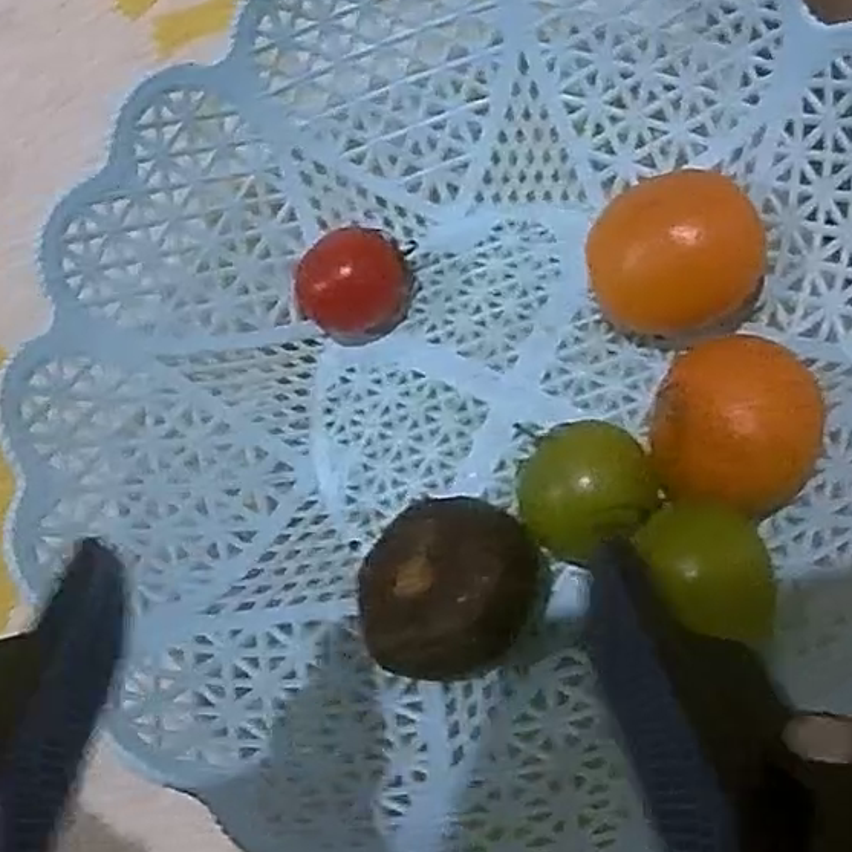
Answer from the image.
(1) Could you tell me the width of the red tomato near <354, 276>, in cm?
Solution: 2.7 centimeters
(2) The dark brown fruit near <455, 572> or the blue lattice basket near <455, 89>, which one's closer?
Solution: The dark brown fruit
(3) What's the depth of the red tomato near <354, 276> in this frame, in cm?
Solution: 22.5 centimeters
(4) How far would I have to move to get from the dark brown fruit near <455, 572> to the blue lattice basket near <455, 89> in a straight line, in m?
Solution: 0.124 meters
